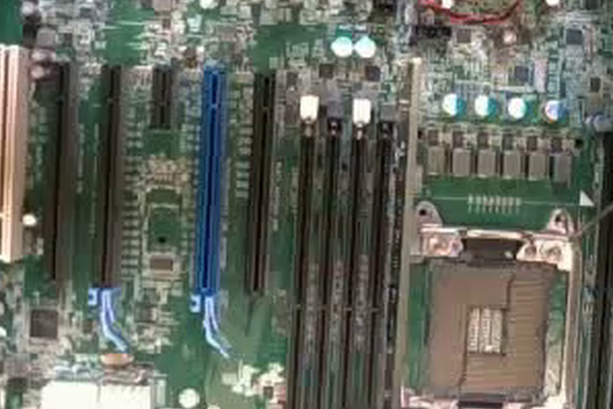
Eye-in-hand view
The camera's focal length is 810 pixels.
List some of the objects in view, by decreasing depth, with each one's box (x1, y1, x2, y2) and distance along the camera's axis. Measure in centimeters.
black RAM slot: [362, 121, 395, 407]; 32.7 cm
black RAM slot: [93, 66, 123, 288]; 32.3 cm
black RAM slot: [245, 72, 276, 294]; 32.3 cm
blue expansion slot: [191, 66, 228, 312]; 32.2 cm
black RAM slot: [148, 66, 175, 132]; 32.0 cm
black RAM slot: [37, 62, 78, 282]; 31.8 cm

